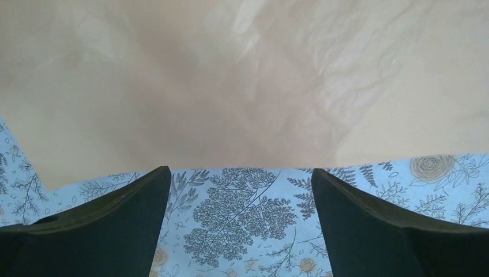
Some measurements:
Operator: How far would the fingers have to move in a straight line to touch the paper at column 211, row 83, in m? No need to be exact. Just the number.
Robot: 0.12
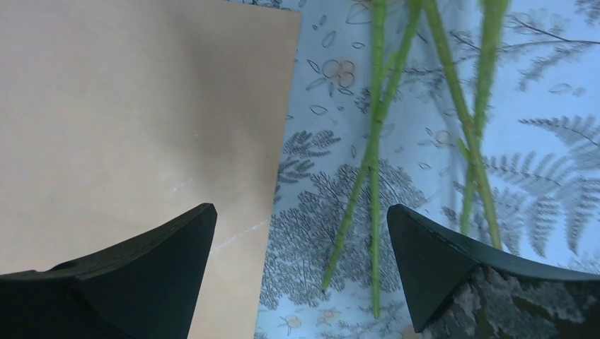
Operator: How far would the fingers have to move in a straight line to touch the paper at column 146, row 81, in m? No need to be exact. Just the number.
Robot: 0.11
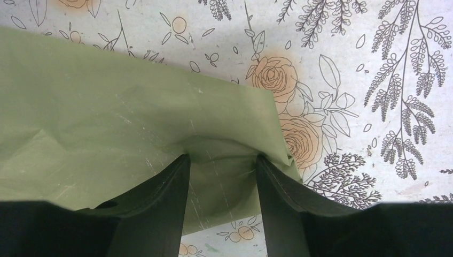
Operator: How far would the fingers have to move in a straight line to touch the paper at column 106, row 112, in m? No need to be exact. Just the number.
Robot: 0.09
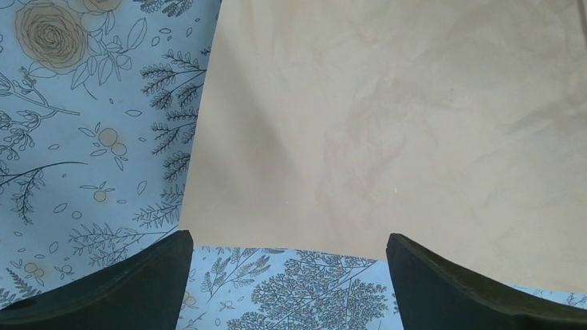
Operator: How far would the fingers have to move in a straight line to touch the paper at column 415, row 119, in m? No need to be exact. Just the number.
Robot: 0.15
